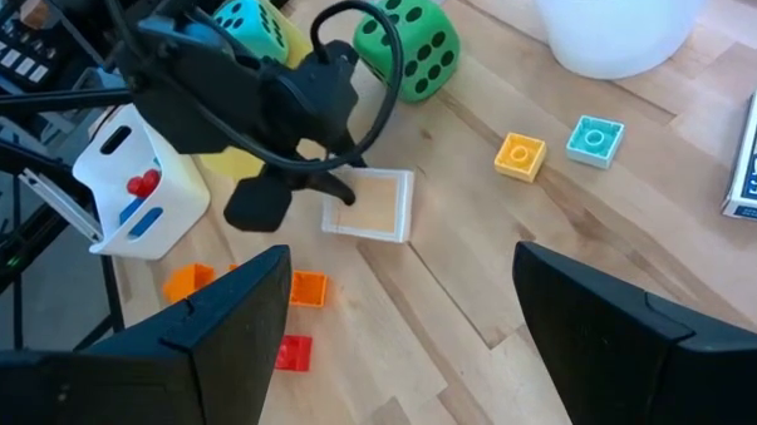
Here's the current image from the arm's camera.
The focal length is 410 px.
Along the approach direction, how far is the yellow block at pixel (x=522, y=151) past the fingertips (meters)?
0.241
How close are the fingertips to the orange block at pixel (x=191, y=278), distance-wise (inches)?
16.4
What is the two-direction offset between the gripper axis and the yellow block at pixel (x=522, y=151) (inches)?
right 4.6 and down 1.2
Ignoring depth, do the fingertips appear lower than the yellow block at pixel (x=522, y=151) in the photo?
yes
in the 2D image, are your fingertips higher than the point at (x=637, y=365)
yes
